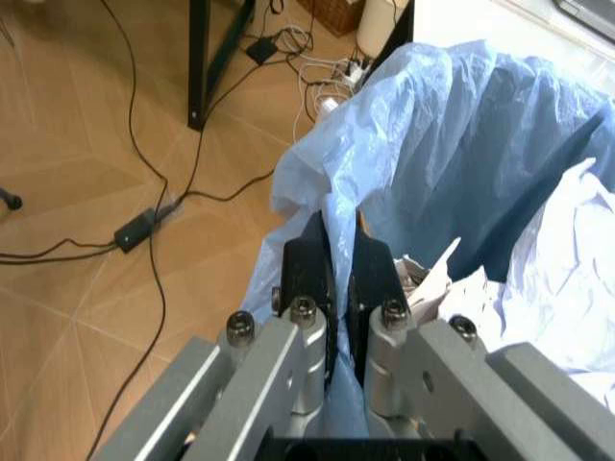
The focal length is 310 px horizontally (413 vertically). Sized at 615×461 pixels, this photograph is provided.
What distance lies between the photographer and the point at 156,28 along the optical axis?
1408 mm

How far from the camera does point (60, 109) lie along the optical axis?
1070 millimetres

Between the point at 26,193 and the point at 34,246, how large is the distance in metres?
0.15

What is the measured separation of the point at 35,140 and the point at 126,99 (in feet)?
1.01

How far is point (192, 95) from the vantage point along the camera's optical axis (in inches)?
43.94

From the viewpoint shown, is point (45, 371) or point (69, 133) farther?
point (69, 133)

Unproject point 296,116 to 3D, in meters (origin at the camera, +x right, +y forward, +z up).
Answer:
(-0.043, 1.439, 0.401)

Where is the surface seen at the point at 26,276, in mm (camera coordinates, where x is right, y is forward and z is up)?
(-739, 818, -86)

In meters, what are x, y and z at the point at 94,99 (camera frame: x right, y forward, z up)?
(-0.775, 1.135, 0.367)

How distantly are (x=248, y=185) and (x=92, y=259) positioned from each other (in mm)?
527

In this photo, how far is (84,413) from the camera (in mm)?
732

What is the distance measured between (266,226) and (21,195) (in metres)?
0.73

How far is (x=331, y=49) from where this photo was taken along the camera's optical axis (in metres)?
1.79

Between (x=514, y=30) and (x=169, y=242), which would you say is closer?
(x=514, y=30)

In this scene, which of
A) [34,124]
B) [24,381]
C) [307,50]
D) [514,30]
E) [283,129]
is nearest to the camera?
[514,30]

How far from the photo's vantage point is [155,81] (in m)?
1.27

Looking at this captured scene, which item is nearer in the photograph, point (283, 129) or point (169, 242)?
point (169, 242)

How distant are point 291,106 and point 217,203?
57.2 cm

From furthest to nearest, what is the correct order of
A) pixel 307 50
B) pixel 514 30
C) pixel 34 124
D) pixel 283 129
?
pixel 307 50
pixel 283 129
pixel 34 124
pixel 514 30

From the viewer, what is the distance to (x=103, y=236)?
927mm

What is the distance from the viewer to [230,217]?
109.6cm

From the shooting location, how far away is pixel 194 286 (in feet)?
3.11

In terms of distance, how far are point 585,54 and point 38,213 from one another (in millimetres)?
1281
